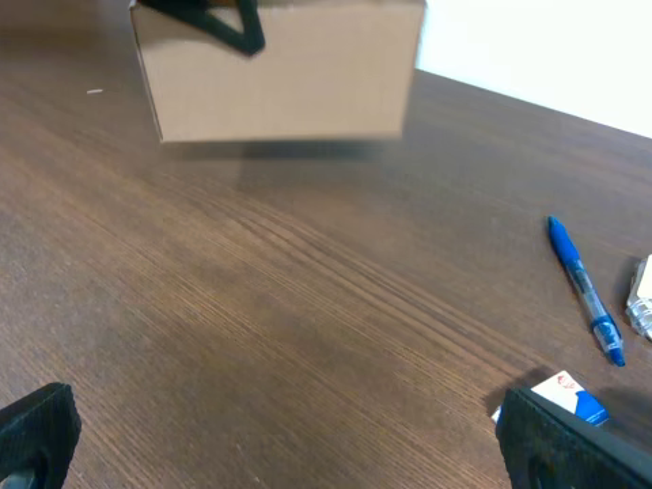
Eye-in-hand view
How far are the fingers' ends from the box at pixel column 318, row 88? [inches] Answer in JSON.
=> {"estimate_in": 10}
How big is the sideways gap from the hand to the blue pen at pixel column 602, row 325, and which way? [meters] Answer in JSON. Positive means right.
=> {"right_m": 0.20}
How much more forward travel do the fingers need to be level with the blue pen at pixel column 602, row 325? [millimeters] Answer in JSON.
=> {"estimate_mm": 168}
